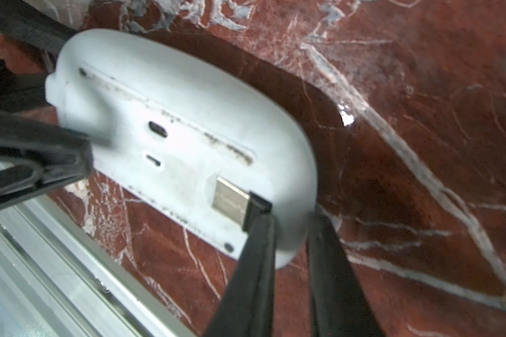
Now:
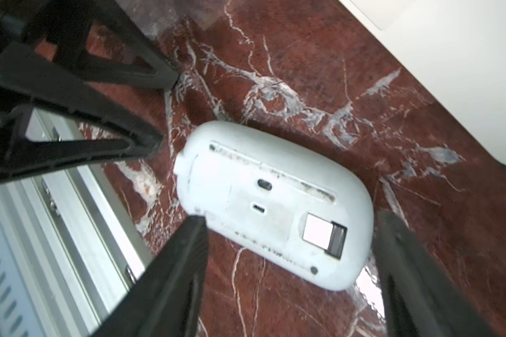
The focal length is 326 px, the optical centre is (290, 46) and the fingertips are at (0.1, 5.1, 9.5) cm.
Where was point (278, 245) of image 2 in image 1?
[181, 210]
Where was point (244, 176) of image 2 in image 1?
[128, 115]
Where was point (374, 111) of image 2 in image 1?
out of view
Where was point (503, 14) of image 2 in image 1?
out of view
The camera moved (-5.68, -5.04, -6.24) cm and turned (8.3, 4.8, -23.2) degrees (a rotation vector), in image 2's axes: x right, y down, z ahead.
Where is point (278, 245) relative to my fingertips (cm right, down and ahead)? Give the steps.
In image 1: (181, 210)
Lens distortion: small
With the camera's turn undone = (181, 210) rotated by (-8.3, -4.8, 23.2) degrees = (66, 210)
Disparity in x = 66 − 278 = -212 px
Pixels from centre = 66 − 290 = -224 px
Depth = (focal length × move right − pixels from centre × move ahead) / disparity = (326 × (-5.68) − (-224) × (-6.24)) / (-212) = (-1851.68 − 1397.76) / (-212) = -3249.44 / (-212) = 15.3 cm
Right of the camera ≈ -0.5 cm
Down from the camera ≈ 8.7 cm
Offset = (right, down, depth) − fingertips = (-0.5, 8.7, 15.3) − (0.1, 5.1, 9.5) = (-0.6, 3.6, 5.8) cm
Between the fingers? no
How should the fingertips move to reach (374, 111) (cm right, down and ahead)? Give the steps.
In image 1: out of view, so can't triangulate
Depth ≈ 17.9 cm
Right of the camera ≈ 4.6 cm
Down from the camera ≈ 3.3 cm
Offset = (right, down, depth) − fingertips = (4.6, 3.3, 17.9) − (0.1, 5.1, 9.5) = (4.5, -1.8, 8.4) cm
Between the fingers? no
